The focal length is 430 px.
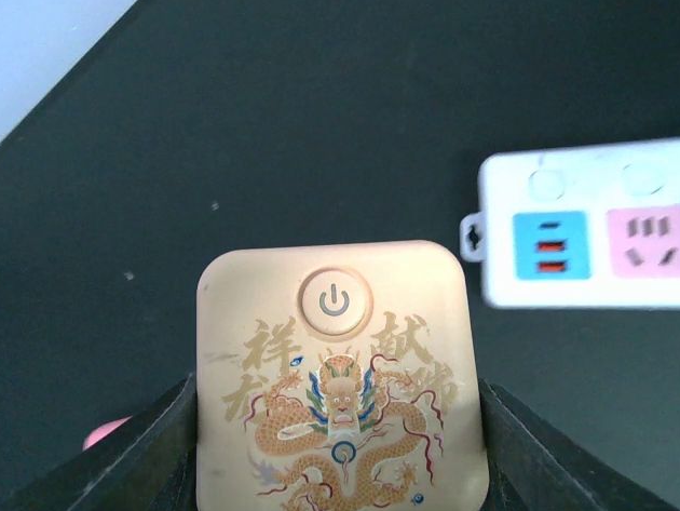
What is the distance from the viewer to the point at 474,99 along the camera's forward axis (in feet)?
0.836

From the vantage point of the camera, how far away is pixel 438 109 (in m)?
0.261

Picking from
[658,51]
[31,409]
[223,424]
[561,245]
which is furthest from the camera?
[31,409]

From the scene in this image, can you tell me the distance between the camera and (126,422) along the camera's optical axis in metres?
0.071

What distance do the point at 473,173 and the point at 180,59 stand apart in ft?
0.796

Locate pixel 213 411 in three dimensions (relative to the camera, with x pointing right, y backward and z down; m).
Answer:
(-0.025, -0.082, 0.030)

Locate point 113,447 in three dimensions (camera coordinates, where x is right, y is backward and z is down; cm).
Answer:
(-3.5, -6.4, 2.9)

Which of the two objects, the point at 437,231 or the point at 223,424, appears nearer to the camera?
the point at 223,424

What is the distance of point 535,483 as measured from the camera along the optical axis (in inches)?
2.74

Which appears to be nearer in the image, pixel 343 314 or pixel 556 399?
pixel 343 314

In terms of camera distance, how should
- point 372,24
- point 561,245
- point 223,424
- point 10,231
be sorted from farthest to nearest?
point 10,231 > point 372,24 > point 561,245 > point 223,424

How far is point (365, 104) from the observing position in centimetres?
27.6

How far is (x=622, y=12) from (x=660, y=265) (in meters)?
0.150

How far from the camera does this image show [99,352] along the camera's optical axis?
31.2 cm

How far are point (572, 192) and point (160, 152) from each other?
0.281 metres

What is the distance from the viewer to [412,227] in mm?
255

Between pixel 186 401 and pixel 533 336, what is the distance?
197 millimetres

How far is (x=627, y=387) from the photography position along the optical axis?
21.0cm

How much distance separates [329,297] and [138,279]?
0.887ft

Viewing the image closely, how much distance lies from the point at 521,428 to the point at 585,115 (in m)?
0.221

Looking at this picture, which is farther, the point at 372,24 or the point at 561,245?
the point at 372,24

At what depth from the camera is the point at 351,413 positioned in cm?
8.0

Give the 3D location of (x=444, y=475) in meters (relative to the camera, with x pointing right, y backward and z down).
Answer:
(0.019, -0.078, 0.041)
